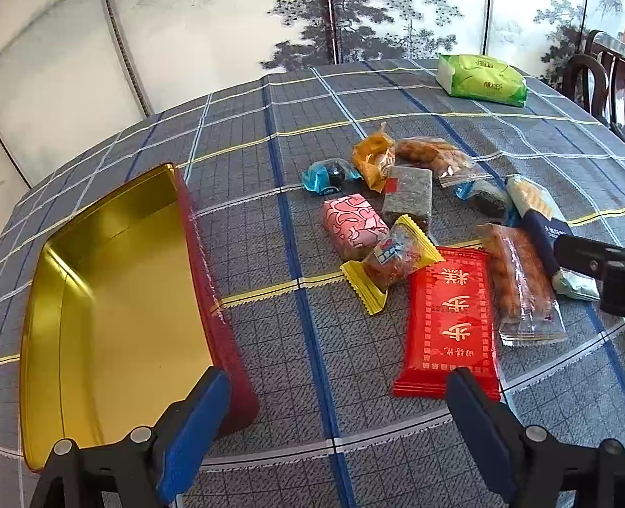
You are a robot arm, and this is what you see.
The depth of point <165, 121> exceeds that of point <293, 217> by 0.229 metres.
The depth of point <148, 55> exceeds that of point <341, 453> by 0.413 metres.
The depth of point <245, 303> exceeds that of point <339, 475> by 0.079 metres.
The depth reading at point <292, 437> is 0.148 metres.
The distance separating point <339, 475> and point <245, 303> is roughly 0.129 metres.
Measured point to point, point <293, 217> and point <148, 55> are 0.670 metres apart.
